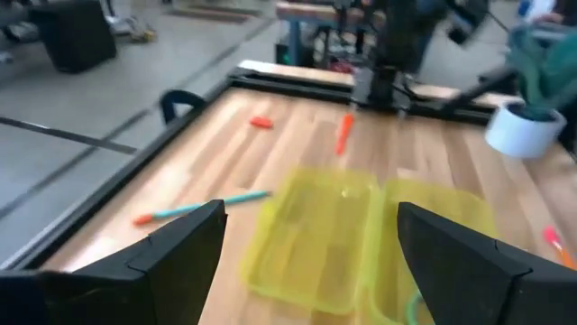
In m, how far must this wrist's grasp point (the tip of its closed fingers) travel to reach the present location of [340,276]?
0.263

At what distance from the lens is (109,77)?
2908mm

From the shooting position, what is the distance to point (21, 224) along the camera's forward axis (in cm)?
148.3

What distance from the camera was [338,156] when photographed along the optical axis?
0.528 metres

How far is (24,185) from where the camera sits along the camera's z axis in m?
1.704

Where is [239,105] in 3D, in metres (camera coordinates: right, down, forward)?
(-0.117, -0.137, 0.671)

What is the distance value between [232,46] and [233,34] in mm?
484

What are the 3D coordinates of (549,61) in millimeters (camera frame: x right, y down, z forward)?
(409, -163, 456)

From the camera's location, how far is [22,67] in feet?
9.839

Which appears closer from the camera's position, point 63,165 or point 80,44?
point 63,165

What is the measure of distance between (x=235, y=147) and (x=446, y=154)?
0.391 meters

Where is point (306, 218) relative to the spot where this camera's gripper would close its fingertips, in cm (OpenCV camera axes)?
(1.3, 5.6, 30.1)

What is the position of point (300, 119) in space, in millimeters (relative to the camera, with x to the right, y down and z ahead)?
(22, -97, 627)

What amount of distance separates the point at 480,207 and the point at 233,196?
0.369m

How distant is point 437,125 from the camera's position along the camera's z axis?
0.624 meters

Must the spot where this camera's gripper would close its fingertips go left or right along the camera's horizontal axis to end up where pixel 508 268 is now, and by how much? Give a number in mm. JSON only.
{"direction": "right", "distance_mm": 36}

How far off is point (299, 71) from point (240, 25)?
416.6 centimetres

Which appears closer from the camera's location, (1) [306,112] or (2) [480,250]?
(2) [480,250]

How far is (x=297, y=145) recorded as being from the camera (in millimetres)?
550

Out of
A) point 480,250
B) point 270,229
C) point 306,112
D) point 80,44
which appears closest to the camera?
point 480,250

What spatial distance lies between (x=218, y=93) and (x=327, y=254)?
479 mm

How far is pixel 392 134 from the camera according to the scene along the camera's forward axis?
59.0 centimetres

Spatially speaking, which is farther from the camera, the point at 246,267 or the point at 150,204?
the point at 150,204

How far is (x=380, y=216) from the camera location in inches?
16.50

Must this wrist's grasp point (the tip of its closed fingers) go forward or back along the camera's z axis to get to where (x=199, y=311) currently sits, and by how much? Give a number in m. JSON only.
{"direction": "back", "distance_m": 0.025}

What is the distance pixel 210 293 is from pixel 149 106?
251.8 cm

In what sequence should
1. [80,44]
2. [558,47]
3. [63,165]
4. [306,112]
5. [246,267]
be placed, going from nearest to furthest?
[246,267]
[558,47]
[306,112]
[63,165]
[80,44]
